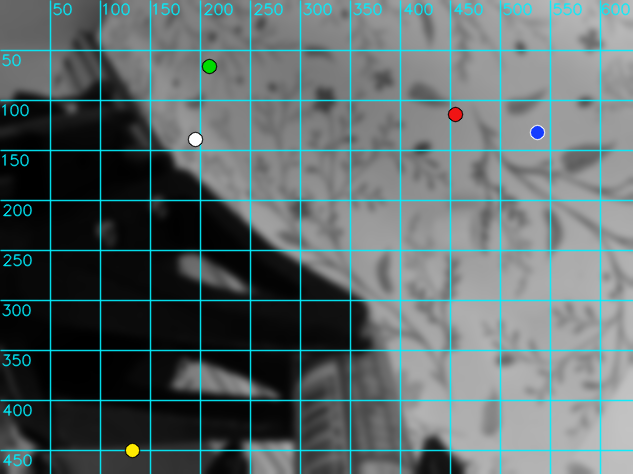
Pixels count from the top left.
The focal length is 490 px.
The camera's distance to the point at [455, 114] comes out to 27.2 centimeters.
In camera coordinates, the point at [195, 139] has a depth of 40.3 centimeters.
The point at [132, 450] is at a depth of 45.5 centimeters.
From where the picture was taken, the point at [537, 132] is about 24.4 centimeters away.
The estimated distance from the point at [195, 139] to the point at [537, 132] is 27.7 centimeters.
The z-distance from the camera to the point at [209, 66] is 39.7 centimeters.
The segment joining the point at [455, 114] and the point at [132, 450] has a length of 44.3 centimeters.
